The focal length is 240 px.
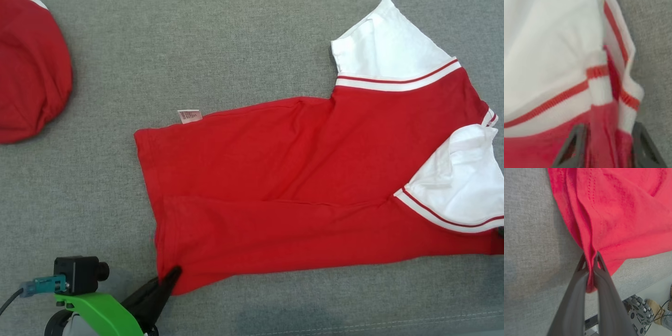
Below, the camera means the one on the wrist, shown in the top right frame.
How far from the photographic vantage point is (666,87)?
0.116m

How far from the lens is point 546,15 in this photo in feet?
0.389

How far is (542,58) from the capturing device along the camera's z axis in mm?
117

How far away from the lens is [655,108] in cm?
11.8

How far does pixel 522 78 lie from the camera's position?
0.119 metres

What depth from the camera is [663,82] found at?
0.116m

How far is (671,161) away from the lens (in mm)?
118

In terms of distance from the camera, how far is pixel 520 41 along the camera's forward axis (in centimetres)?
12.1

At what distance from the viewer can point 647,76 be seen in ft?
0.389
